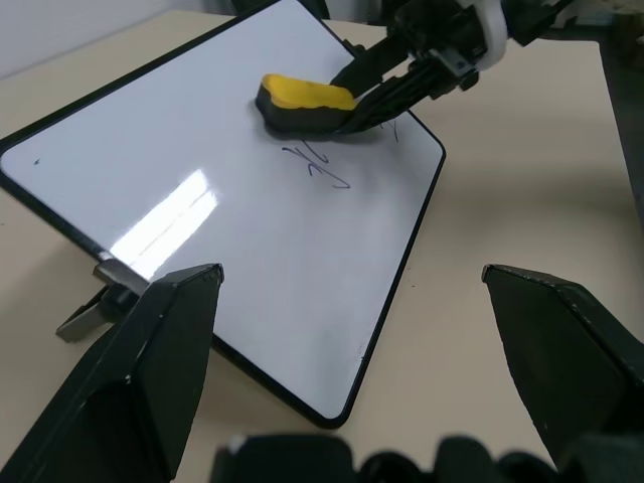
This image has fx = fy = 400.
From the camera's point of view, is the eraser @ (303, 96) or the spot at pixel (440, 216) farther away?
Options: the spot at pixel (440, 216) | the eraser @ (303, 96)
the spot at pixel (440, 216)
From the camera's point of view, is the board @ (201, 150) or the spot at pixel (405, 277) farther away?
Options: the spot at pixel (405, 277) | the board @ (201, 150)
the spot at pixel (405, 277)
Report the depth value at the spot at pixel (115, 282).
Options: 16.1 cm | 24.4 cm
16.1 cm
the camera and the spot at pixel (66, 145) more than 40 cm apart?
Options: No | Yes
No
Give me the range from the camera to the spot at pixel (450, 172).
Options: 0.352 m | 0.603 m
0.352 m
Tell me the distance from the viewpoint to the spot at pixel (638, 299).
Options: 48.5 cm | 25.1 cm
25.1 cm
